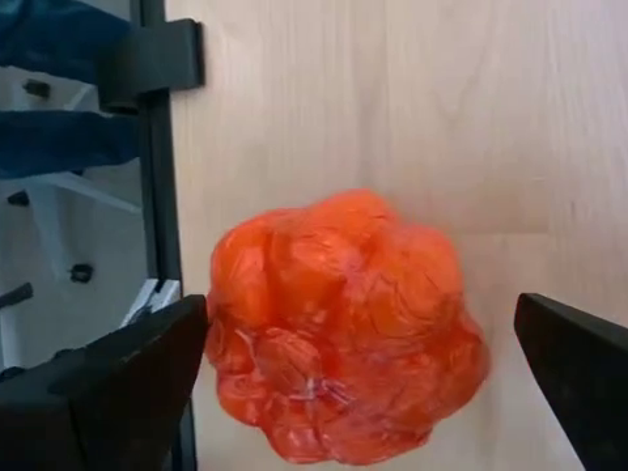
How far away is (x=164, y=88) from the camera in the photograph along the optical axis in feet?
0.556

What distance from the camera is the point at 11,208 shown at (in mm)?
1526

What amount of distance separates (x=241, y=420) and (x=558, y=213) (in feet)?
0.351

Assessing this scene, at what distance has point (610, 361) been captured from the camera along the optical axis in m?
0.074

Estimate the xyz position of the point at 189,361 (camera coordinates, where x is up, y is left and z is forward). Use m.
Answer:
(-0.028, 0.028, 0.094)

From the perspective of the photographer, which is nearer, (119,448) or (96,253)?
(119,448)

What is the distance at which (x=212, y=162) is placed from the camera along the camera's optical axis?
0.561 feet

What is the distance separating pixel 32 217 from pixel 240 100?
5.333 feet

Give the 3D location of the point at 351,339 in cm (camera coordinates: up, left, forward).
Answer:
(-2.5, -0.9, 10.0)

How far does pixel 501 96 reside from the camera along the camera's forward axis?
0.408ft

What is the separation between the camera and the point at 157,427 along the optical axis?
0.081 metres

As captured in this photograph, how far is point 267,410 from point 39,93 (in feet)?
5.464

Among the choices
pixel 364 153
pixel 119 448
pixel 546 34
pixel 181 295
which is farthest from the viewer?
pixel 181 295

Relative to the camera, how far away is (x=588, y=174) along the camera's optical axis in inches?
4.60

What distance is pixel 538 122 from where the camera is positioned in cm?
12.1

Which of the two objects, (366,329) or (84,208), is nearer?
(366,329)

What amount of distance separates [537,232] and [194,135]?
0.432ft
